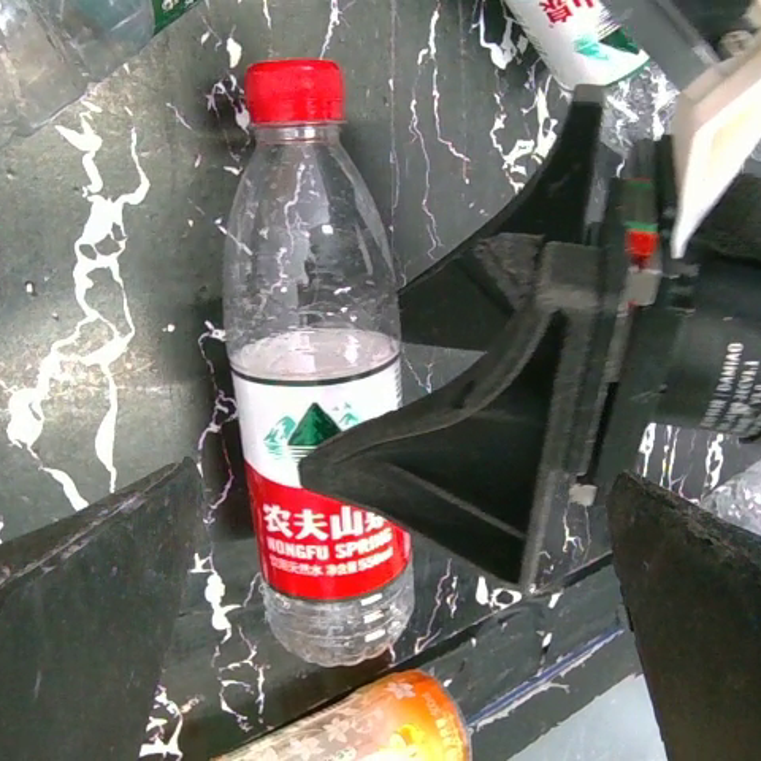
which direction does the red-labelled bottle @ <311, 273> need to go to line up with the gripper, right or left as seen in the picture?
Answer:
Right.
Advancing 0.06 metres: do the gripper fingertips stop short of the red-labelled bottle @ <311, 273>?
Answer:
Yes.
Is the red label @ <335, 550> within 0.2 metres of the gripper's fingertips by straight-line distance?
Answer:
Yes.
Moving the red label @ <335, 550> toward the red-labelled bottle @ <311, 273>: up or down, as seen in the picture?
Answer:
Up.
